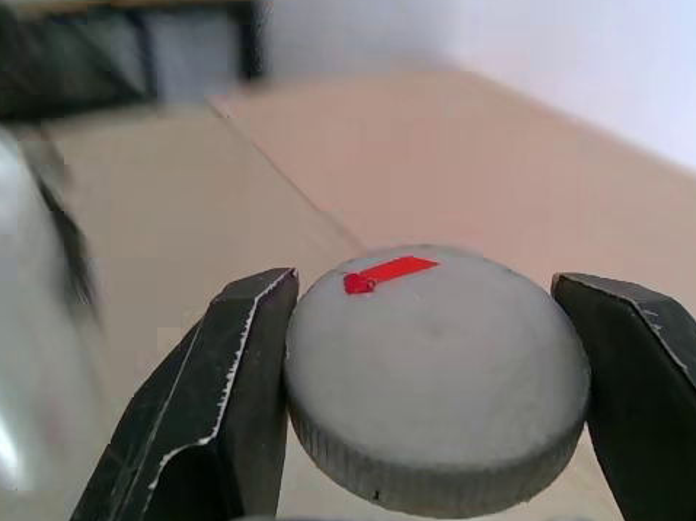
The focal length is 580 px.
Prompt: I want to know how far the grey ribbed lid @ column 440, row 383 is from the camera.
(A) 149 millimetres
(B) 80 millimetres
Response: (B) 80 millimetres

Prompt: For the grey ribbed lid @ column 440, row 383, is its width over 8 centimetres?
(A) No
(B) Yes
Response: (A) No

